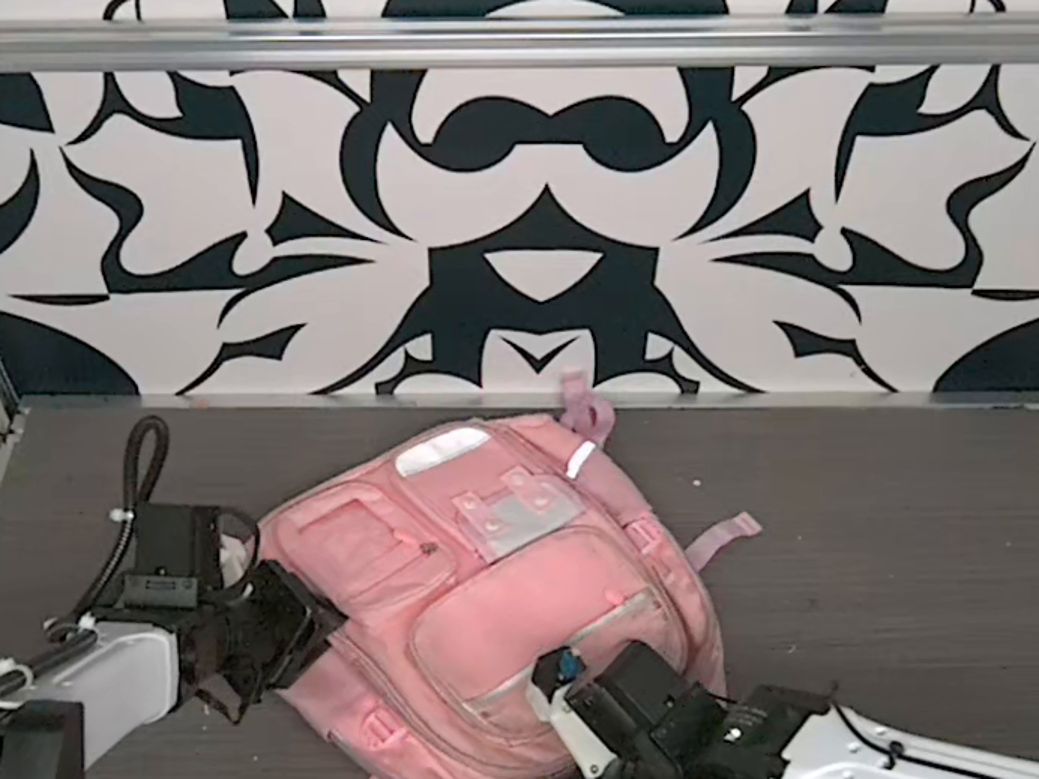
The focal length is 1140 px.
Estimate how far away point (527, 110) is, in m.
1.027
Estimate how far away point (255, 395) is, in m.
1.284
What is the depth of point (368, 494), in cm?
105.0
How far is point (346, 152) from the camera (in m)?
1.063
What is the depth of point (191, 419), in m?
1.255
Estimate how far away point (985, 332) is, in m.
1.237
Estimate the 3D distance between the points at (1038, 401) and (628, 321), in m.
0.486
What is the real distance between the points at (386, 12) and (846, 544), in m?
0.655
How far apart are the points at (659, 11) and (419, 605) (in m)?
0.540
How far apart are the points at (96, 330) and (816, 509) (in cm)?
78.3
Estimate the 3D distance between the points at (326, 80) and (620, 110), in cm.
26.5
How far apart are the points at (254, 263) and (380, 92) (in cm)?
23.1
